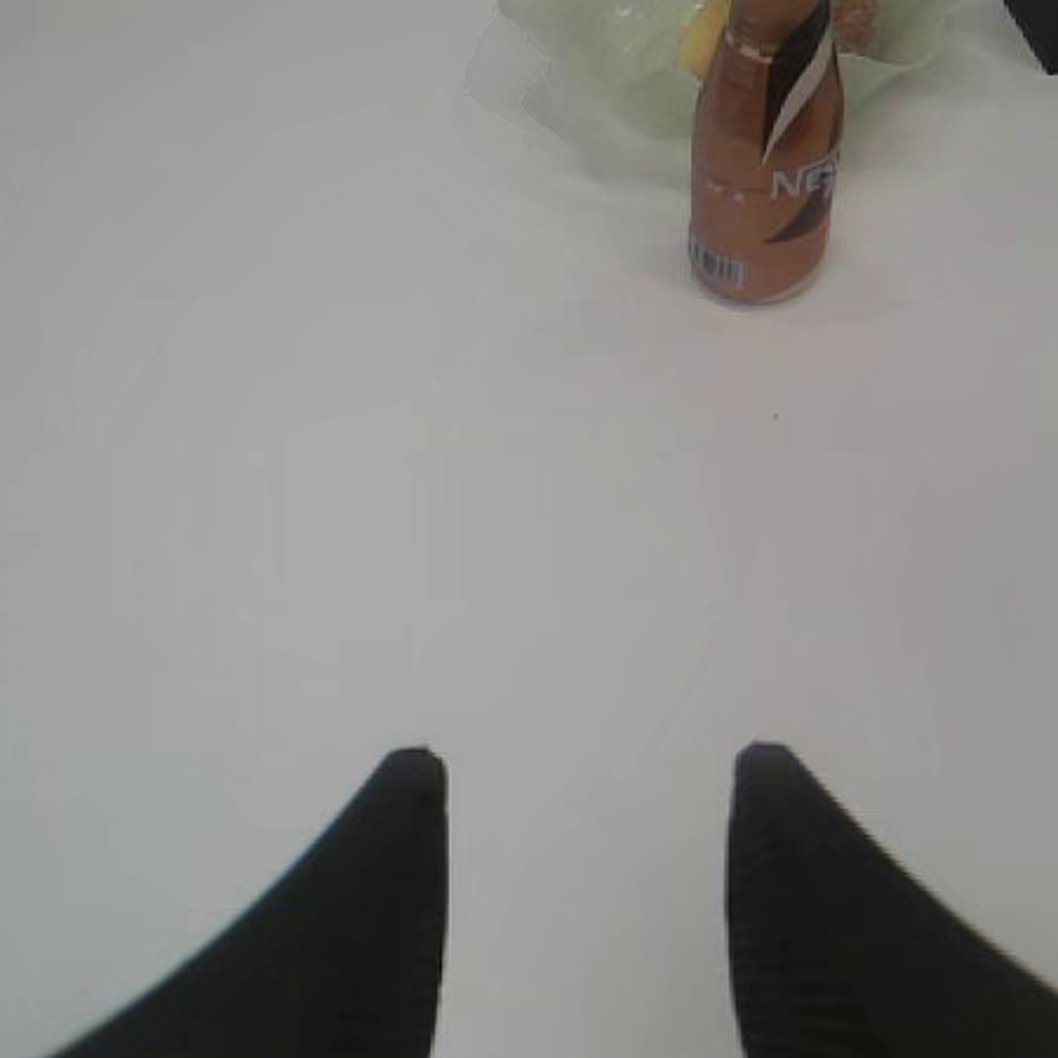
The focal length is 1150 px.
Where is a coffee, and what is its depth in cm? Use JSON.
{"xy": [765, 179], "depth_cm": 43.4}
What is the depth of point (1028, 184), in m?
0.520
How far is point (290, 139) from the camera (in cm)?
57.5
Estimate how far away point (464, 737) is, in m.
0.373
